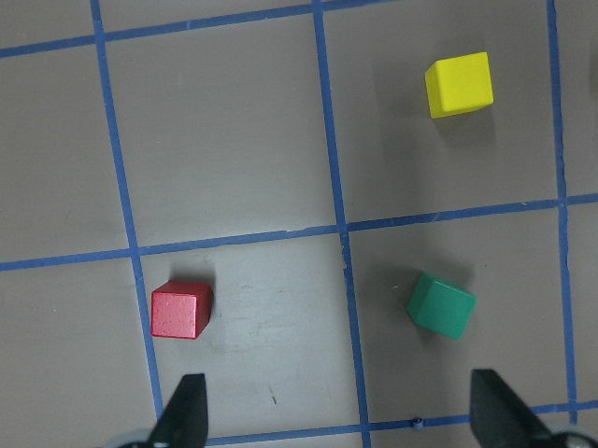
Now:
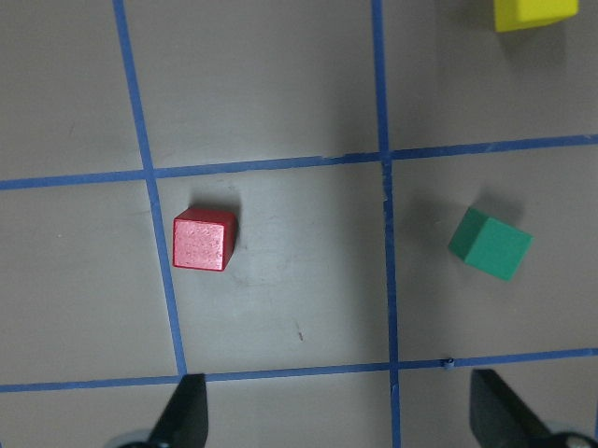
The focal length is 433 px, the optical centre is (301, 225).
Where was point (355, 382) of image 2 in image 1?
[329, 444]
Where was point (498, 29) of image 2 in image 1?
[433, 116]
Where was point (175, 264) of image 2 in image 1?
[153, 334]
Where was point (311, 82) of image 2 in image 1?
[273, 168]
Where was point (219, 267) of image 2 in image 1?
[192, 335]
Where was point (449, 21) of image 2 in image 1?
[388, 114]
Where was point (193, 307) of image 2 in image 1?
[173, 374]
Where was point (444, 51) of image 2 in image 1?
[385, 138]
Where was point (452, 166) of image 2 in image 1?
[403, 235]
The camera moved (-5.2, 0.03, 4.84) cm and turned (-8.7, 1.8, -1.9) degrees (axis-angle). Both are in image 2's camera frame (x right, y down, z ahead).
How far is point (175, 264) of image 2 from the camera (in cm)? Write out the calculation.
Match in image 1: (153, 334)
Lens distortion: small
Corrected for the turn = (153, 334) rotated by (8.7, -1.8, 1.9) degrees = (139, 262)
Disparity in x = 139 - 175 = -36 px
Pixels from centre = 139 - 301 = -162 px
Depth = (focal length * move right - pixels from centre * move ahead) / disparity = (433 * (-5.2) - (-162) * 4.84) / (-36) = (-2251.6 - (-784.08)) / (-36) = -1467.52 / (-36) = 40.8 cm
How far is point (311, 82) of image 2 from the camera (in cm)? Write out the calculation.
Match in image 1: (273, 168)
Lens distortion: small
Corrected for the turn = (273, 168) rotated by (8.7, -1.8, 1.9) degrees = (261, 98)
Disparity in x = 261 - 311 = -50 px
Pixels from centre = 261 - 301 = -40 px
Depth = (focal length * move right - pixels from centre * move ahead) / disparity = (433 * (-5.2) - (-40) * 4.84) / (-50) = (-2251.6 - (-193.6)) / (-50) = -2058 / (-50) = 41.2 cm
